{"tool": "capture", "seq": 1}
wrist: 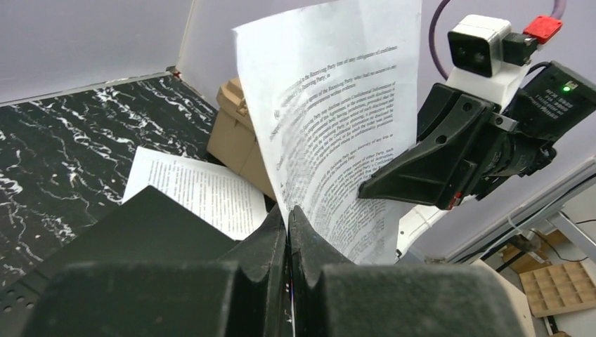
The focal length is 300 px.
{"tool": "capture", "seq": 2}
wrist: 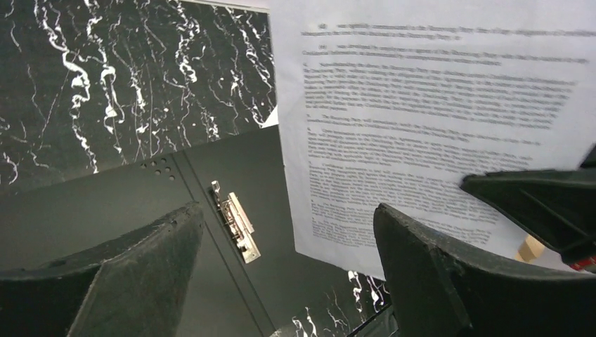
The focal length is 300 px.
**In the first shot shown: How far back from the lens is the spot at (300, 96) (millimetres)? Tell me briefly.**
163 mm.

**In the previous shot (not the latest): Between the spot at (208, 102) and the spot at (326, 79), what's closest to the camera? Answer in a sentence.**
The spot at (326, 79) is in front.

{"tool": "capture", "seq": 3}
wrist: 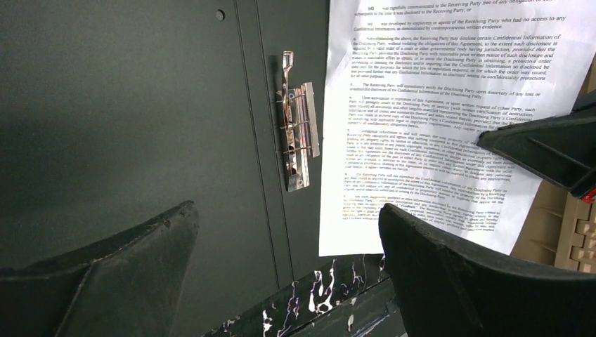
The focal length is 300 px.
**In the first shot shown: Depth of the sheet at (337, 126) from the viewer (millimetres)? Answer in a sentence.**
The depth is 206 mm.

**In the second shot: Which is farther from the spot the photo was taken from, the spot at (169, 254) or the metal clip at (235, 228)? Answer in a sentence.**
It's the metal clip at (235, 228).

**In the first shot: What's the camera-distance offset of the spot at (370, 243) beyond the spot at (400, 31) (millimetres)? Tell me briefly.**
85 mm.

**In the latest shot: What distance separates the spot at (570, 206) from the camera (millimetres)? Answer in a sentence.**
I'd estimate 408 mm.

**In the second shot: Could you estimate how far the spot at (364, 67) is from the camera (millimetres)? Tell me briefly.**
208 mm from the camera.

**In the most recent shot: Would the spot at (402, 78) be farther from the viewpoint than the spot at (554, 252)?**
Nope

